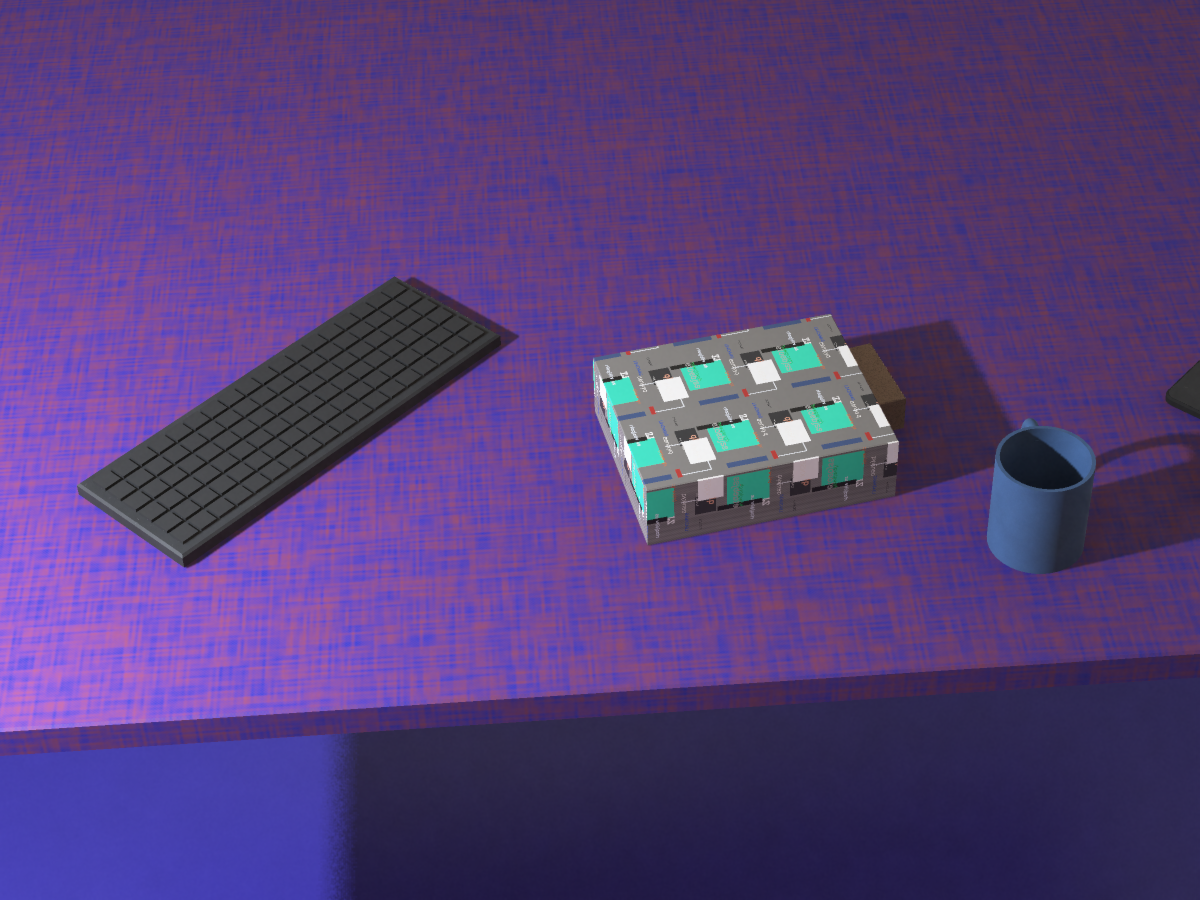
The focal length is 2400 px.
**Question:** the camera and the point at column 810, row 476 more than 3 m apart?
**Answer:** no

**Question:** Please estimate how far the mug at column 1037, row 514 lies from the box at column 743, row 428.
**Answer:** 0.24 m

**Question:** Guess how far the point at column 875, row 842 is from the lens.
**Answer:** 2.60 m

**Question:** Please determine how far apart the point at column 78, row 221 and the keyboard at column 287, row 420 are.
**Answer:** 0.38 m

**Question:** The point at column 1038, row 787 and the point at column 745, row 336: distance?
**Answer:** 0.90 m

